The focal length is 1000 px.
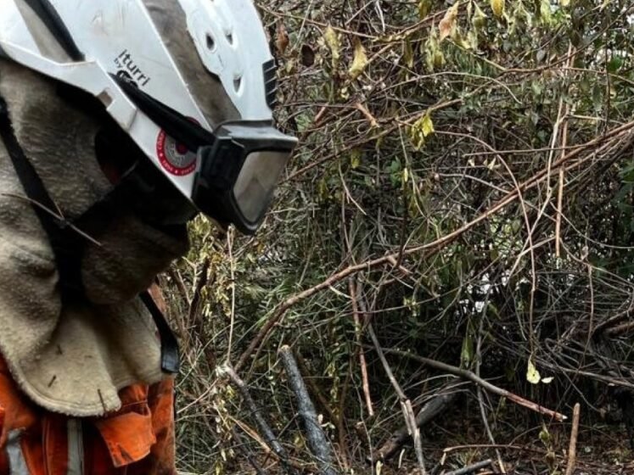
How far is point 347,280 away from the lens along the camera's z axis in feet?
14.3

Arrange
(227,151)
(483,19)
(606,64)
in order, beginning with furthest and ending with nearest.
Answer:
(606,64) → (483,19) → (227,151)

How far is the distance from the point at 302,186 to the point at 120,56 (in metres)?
3.02

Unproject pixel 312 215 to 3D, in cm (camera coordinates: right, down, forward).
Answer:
(-2, -10, 452)

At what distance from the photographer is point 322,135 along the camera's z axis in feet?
14.1

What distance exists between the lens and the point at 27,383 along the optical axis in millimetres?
1423

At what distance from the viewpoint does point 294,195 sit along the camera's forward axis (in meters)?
4.54

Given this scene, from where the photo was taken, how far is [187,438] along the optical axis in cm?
400

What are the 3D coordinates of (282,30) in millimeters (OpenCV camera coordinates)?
(-141, -836, 4067)

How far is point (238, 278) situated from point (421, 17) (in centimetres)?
142

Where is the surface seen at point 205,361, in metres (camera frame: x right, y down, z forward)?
(-0.46, 0.52, 4.18)

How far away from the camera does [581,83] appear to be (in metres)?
4.10

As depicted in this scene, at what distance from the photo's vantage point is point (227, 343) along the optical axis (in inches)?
171

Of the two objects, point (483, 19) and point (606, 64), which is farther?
point (606, 64)

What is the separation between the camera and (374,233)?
447 cm

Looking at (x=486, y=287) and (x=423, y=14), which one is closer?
(x=423, y=14)

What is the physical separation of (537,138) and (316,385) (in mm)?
1432

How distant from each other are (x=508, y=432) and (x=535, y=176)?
4.22ft

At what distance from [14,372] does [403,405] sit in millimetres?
2116

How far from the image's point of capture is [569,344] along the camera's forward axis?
4.50m

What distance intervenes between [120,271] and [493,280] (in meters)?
3.04

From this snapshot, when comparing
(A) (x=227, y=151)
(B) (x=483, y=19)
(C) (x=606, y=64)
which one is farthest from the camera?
(C) (x=606, y=64)

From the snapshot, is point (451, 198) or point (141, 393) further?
point (451, 198)
